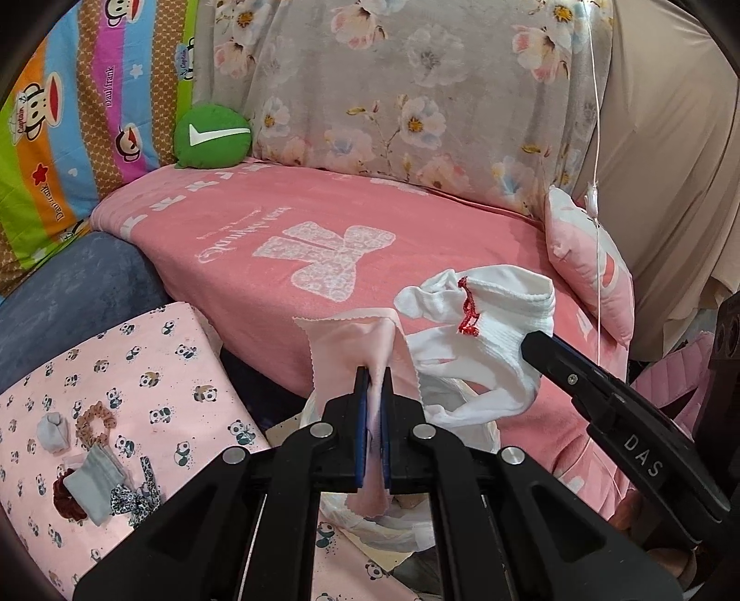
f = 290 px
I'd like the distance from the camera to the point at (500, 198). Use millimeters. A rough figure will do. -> 809
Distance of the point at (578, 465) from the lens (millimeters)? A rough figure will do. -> 325
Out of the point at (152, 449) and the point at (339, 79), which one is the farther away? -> point at (339, 79)
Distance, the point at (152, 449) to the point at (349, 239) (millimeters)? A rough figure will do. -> 510
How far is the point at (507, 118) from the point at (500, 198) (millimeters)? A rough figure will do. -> 264
